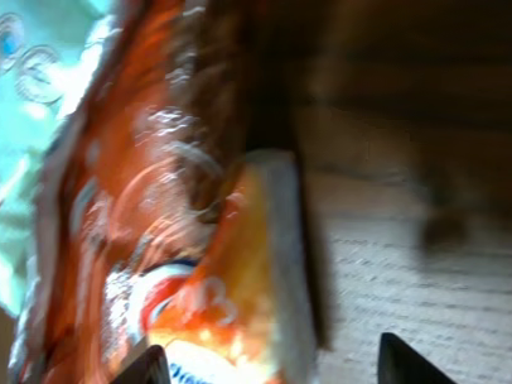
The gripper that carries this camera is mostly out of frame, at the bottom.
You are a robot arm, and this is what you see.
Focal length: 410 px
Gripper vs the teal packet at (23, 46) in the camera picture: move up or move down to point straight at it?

up

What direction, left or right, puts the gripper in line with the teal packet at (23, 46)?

left

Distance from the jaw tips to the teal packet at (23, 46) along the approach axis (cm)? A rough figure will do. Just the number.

4

